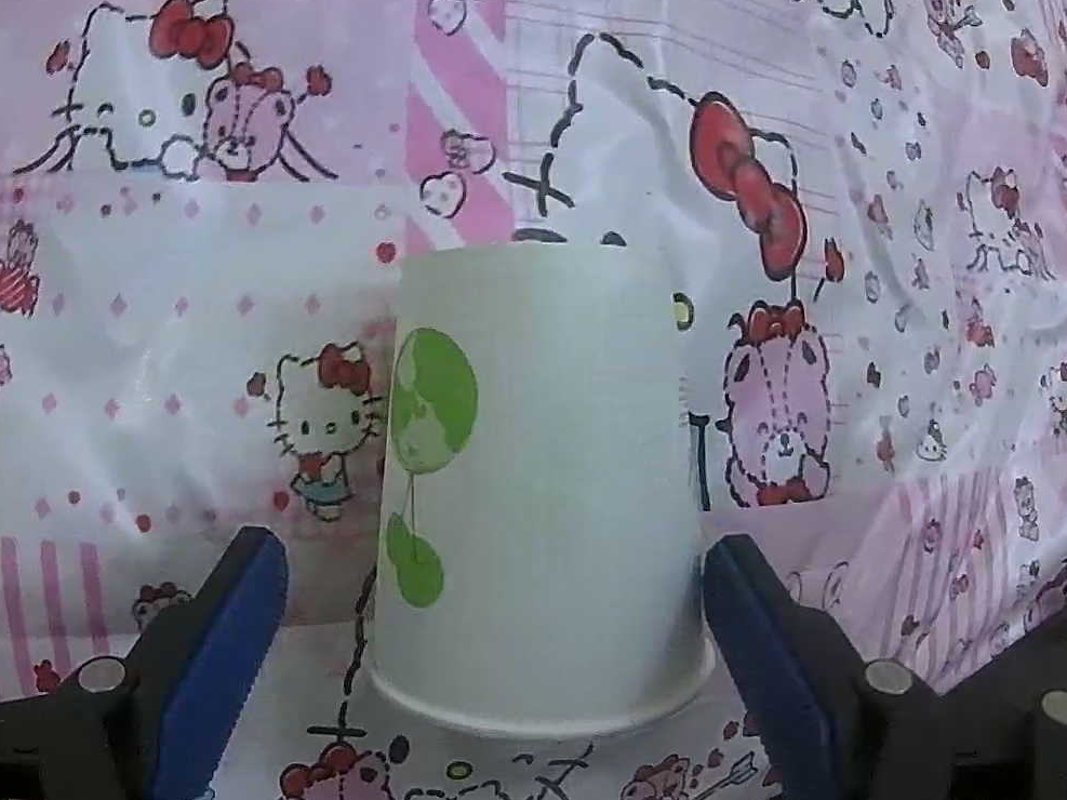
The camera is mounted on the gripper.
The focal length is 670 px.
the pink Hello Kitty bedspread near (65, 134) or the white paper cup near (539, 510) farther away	the pink Hello Kitty bedspread
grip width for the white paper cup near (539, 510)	5.6 cm
